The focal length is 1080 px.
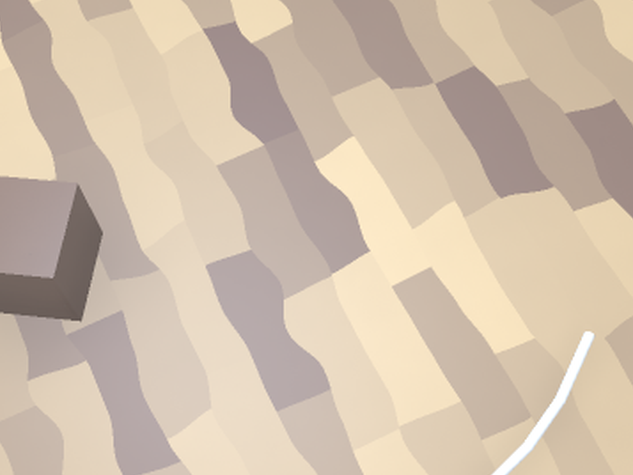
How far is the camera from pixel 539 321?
1.454 ft

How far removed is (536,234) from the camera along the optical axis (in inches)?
18.18

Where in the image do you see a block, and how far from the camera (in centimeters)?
(27, 247), 42.5 centimeters

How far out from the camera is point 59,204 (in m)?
0.433

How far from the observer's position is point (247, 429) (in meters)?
0.429

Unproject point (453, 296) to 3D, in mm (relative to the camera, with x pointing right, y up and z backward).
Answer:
(57, -25, -451)

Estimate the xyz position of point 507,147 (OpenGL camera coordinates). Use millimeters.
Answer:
(85, 40, -482)

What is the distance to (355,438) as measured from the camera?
1.393 feet

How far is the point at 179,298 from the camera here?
18.02 inches

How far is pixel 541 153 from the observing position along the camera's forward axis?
480mm

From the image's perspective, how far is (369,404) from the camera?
0.431m
